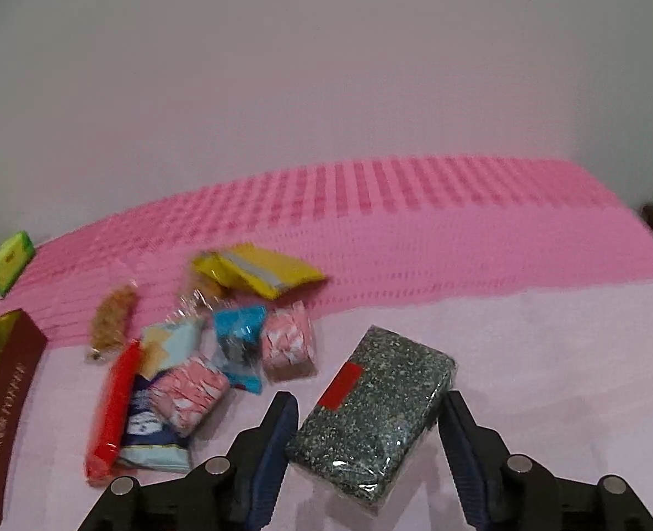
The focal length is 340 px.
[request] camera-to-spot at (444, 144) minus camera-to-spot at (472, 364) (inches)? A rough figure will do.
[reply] 10 in.
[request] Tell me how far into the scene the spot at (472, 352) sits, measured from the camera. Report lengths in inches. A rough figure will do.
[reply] 8 in.
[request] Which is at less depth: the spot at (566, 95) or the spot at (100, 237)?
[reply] The spot at (566, 95).
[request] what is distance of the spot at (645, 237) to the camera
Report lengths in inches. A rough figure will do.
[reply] 11 in.
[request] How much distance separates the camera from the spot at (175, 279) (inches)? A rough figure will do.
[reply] 13 in.
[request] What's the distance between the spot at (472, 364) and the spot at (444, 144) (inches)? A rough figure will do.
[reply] 14 in.
